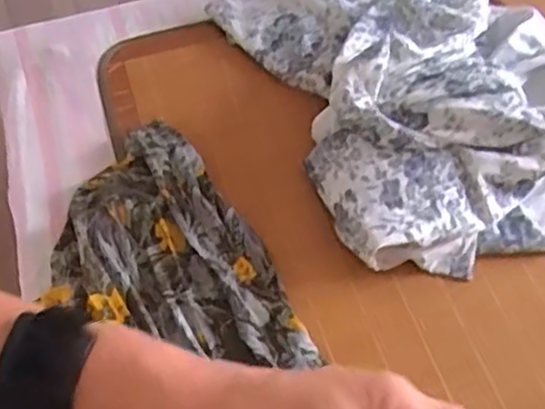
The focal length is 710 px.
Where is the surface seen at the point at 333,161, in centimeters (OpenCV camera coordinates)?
(8.8, -6.4, 106.9)

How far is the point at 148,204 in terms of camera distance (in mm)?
1058

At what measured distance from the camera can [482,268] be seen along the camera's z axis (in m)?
1.05

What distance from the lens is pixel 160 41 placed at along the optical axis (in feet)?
4.15

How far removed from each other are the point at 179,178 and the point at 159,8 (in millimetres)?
426

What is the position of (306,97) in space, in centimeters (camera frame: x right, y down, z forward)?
(5.5, -18.4, 121.2)

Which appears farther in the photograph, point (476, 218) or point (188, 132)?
point (188, 132)

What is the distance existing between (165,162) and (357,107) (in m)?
0.30

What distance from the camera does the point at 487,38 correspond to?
4.152ft

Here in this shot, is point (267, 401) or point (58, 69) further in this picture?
point (58, 69)

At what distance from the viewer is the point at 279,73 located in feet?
3.97

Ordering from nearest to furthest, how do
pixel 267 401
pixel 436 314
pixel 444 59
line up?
pixel 267 401, pixel 436 314, pixel 444 59

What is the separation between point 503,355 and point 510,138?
29.8 cm

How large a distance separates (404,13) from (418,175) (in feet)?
1.13

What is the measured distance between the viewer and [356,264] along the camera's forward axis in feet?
3.40

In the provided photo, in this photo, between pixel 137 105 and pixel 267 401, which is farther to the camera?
pixel 137 105

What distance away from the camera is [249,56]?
122.7 centimetres

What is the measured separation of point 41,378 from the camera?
29.2 cm

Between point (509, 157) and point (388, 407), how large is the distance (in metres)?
0.81

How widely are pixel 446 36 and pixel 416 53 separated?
0.09 m

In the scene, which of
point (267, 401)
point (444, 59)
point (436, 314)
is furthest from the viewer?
point (444, 59)

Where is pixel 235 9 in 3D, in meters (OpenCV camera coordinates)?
(-0.067, -0.352, 1.262)

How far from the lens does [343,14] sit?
123.4cm
